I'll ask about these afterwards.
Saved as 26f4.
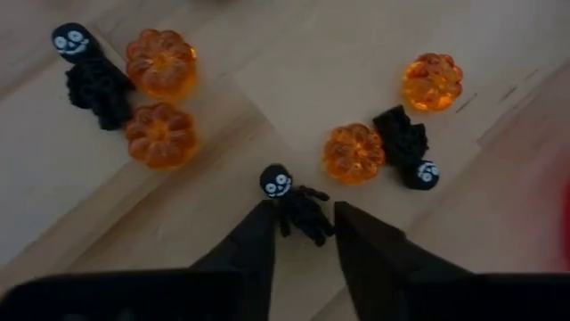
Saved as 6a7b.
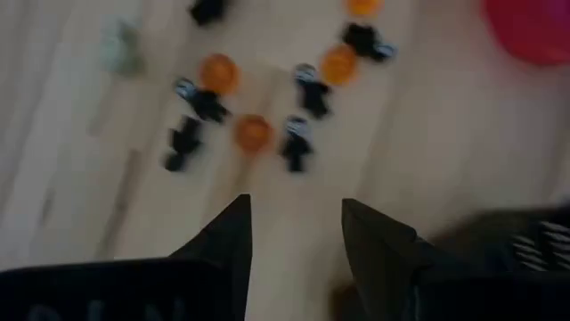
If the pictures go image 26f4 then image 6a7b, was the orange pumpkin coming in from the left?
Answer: yes
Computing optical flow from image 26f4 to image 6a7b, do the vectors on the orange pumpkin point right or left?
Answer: right
